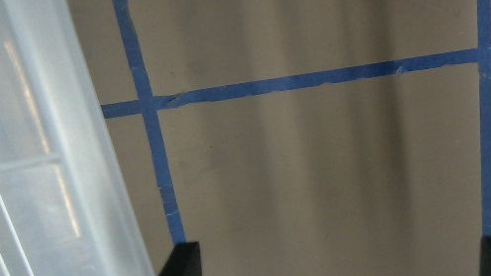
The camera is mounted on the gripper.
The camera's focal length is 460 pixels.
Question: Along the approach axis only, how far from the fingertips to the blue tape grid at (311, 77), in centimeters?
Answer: 16.6

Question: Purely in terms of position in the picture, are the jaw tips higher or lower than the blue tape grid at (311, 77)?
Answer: lower

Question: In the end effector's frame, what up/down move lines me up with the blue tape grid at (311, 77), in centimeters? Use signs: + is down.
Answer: -4.3

